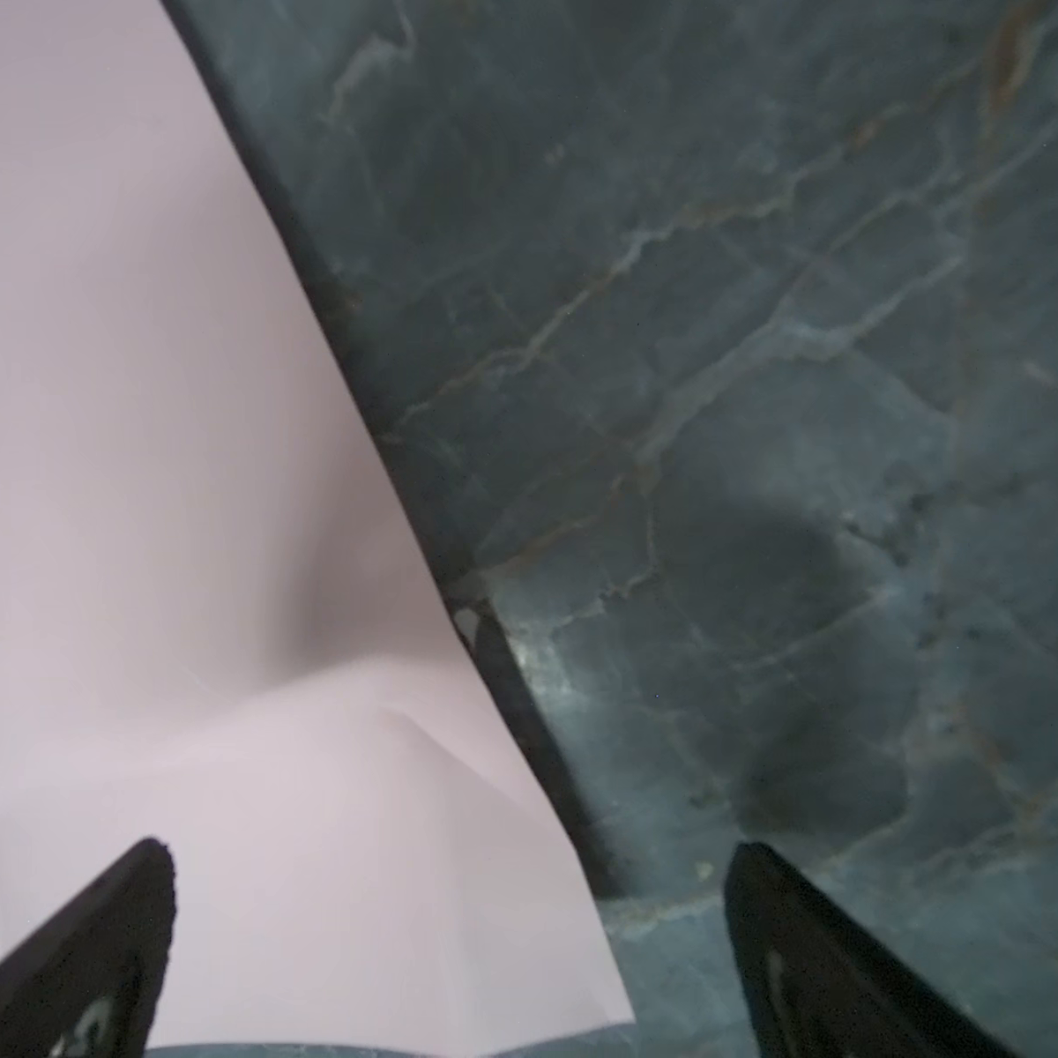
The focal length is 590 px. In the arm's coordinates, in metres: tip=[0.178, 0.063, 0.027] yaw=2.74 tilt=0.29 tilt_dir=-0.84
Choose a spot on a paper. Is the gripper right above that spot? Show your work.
Paper: at (35, 556)
Going straight down, the gripper lands at: (478, 774)
Gap right in the image ≈ -0.092 m
Gap up in the image ≈ 0.033 m
Image right, in the arm's axes = (cos(yaw), sin(yaw)) = (cos(2.74), sin(2.74)) = (-0.920, 0.391)
Image up, in the arm's axes = (-sin(yaw), cos(yaw)) = (-0.391, -0.920)
Move = gap right · image right + gap up · image up = -0.092 · (-0.920, 0.391) + 0.033 · (-0.391, -0.920) = (0.072, -0.066) m
Target = tip + move = (0.178, 0.063) + (0.072, -0.066) = (0.250, -0.003) m
Length of the move = √(0.072² + (-0.066)²) = 0.098 m
Lined up (within 0.02 m)? 0.098 ≥ 0.02, so no
